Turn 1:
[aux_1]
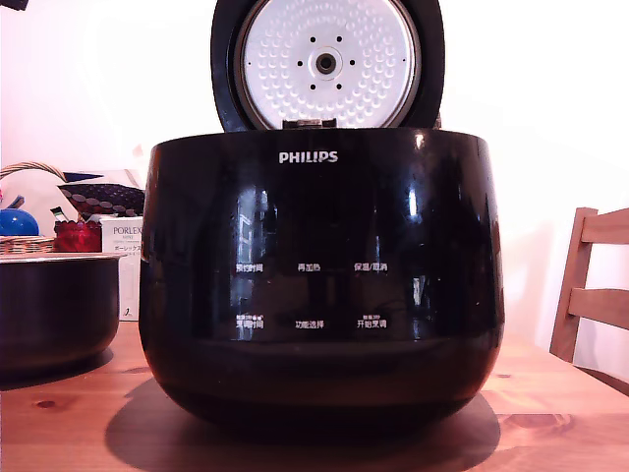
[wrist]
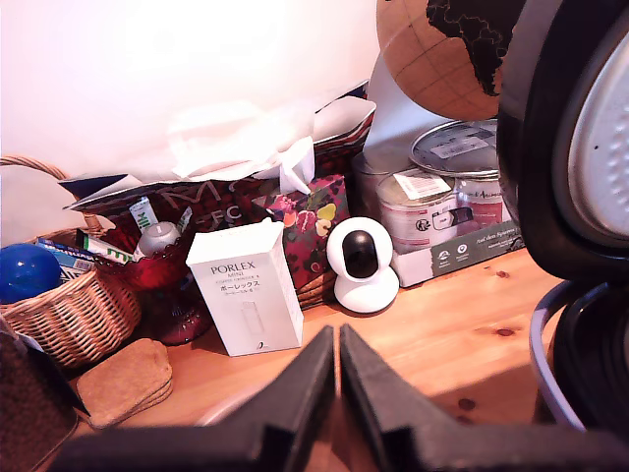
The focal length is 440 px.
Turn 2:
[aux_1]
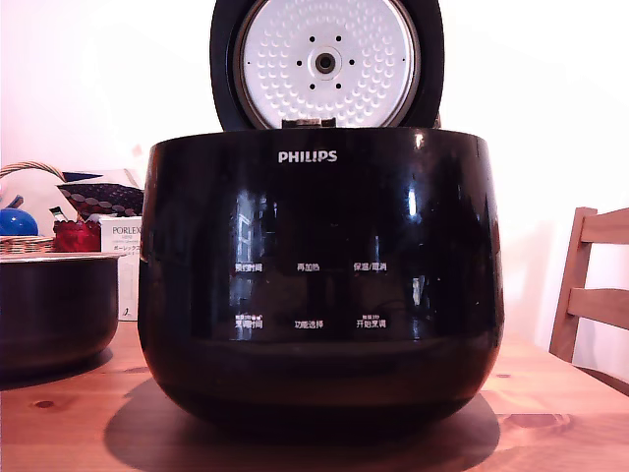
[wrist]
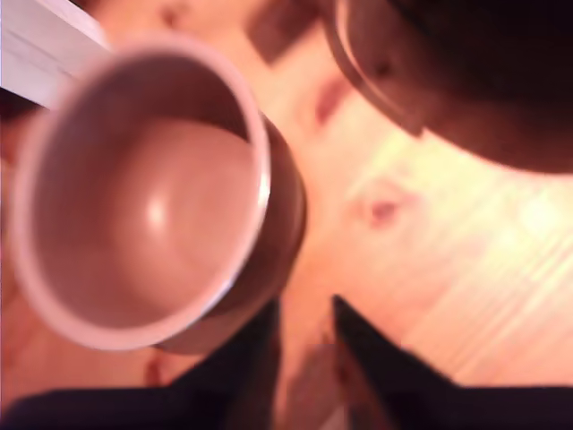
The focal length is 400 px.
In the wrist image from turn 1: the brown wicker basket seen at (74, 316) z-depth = 18.3 in
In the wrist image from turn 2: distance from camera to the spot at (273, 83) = 13.5 in
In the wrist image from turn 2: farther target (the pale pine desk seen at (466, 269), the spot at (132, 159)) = the spot at (132, 159)
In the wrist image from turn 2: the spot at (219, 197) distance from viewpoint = 12.4 in
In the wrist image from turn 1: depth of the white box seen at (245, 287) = 16.3 in
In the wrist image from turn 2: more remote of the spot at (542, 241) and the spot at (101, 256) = the spot at (101, 256)
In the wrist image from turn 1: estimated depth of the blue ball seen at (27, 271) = 17.7 in
